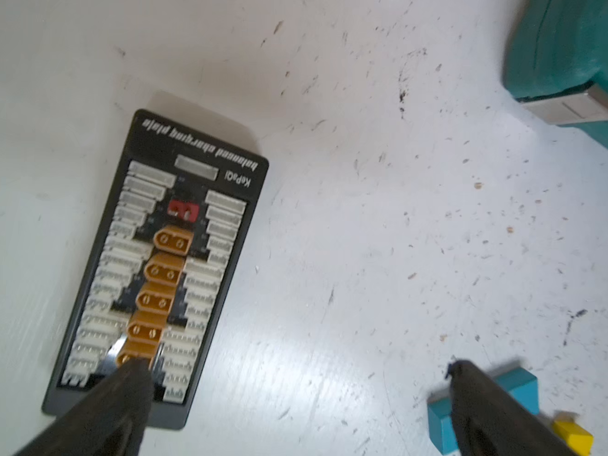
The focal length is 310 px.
Which is nearer the gripper, the yellow building block near (575, 435) or the blue block near (517, 381)?
Answer: The blue block is nearer.
